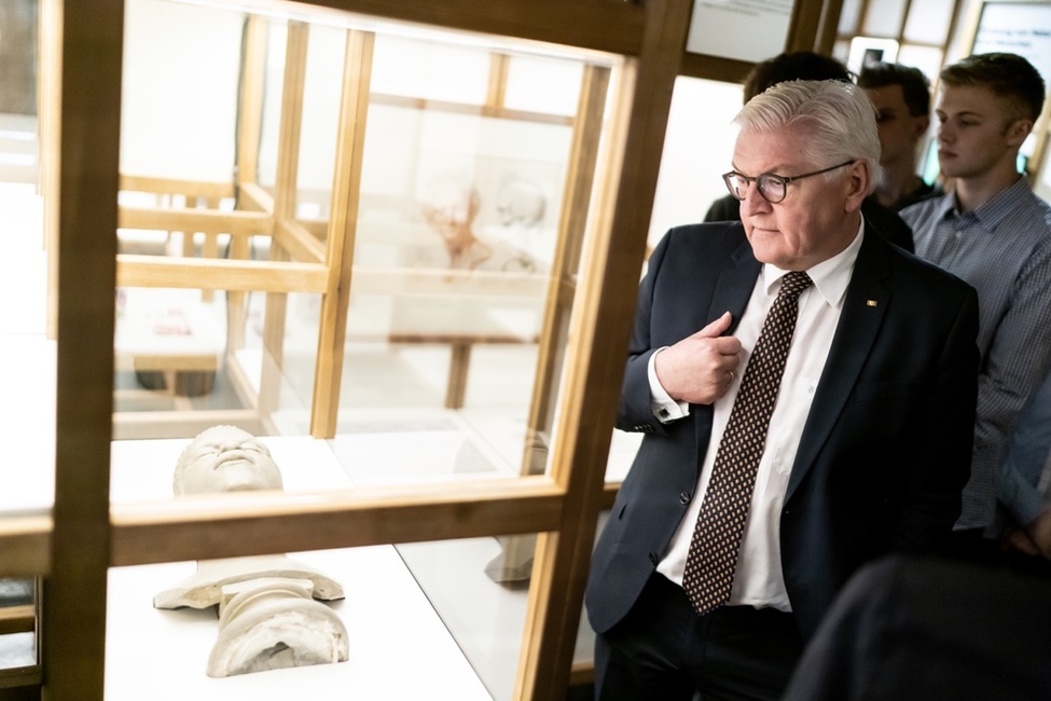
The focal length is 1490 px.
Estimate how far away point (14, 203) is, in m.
1.863
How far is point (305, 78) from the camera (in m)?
2.090
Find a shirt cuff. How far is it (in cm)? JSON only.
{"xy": [663, 397], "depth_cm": 247.9}
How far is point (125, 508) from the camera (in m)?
1.907
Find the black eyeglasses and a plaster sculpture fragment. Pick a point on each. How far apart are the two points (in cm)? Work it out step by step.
Black eyeglasses: at (768, 183), depth ~ 240.2 cm
Plaster sculpture fragment: at (254, 581), depth ~ 223.1 cm
Difference across the image ~ 100.9 cm
Depth difference = 240.2 - 223.1 = 17.1 cm
Distance = sqrt(difference across the image**2 + depth difference**2) = sqrt(100.9**2 + 17.1**2) = 102.3 cm
